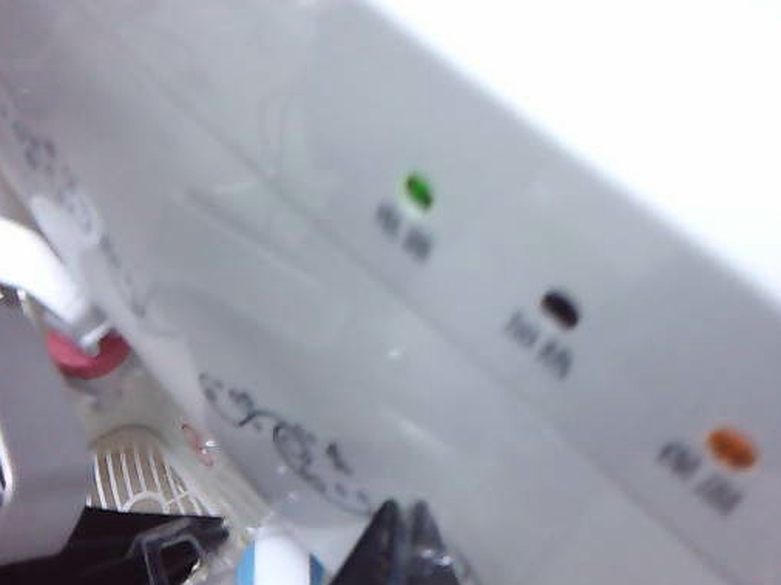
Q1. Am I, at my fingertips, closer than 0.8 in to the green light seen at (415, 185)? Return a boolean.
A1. false

